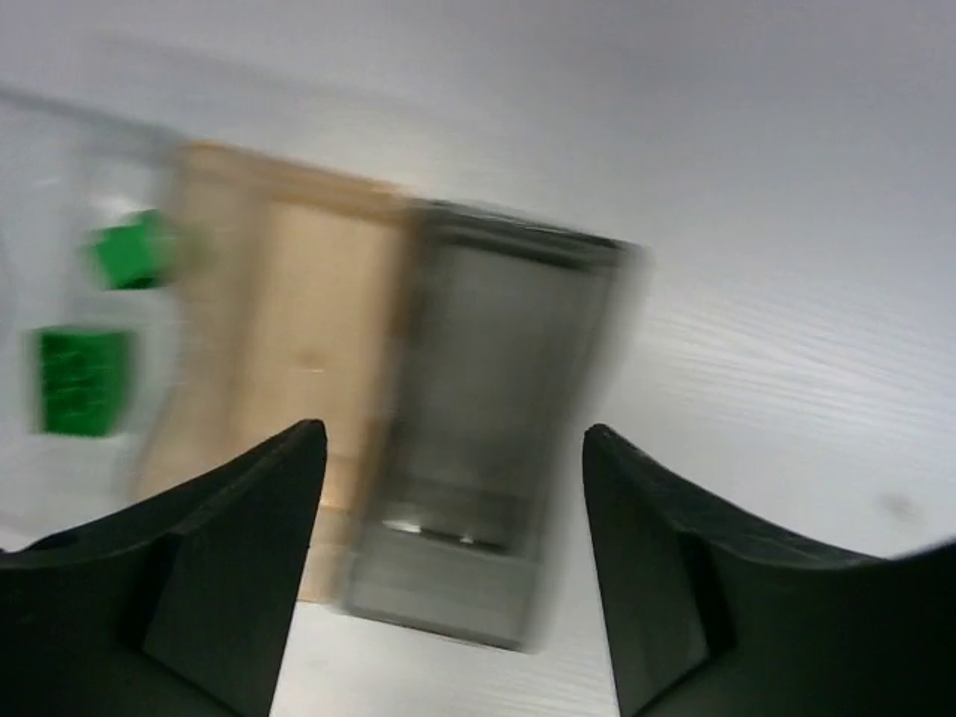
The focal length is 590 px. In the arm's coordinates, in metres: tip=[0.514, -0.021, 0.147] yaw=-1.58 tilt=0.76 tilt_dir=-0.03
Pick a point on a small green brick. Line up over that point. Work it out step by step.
Small green brick: at (84, 362)
Spot straight below the gripper: (456, 373)
Offset right in the image: about -0.165 m
Offset up in the image: about 0.006 m
Image right, in the arm's axes = (cos(yaw), sin(yaw)) = (cos(-1.58), sin(-1.58)) = (-0.009, -1.000)
Image up, in the arm's axes = (-sin(yaw), cos(yaw)) = (1.000, -0.009)
Move = offset right * image right + offset up * image up = -0.165 * (-0.009, -1.000) + 0.006 * (1.000, -0.009) = (0.007, 0.165) m
Goal = tip + move = (0.514, -0.021) + (0.007, 0.165) = (0.521, 0.144) m
Distance to move = sqrt(0.007^2 + 0.165^2) = 0.165 m
Already lined up (within 0.02 m)? 0.165 >= 0.02, so no
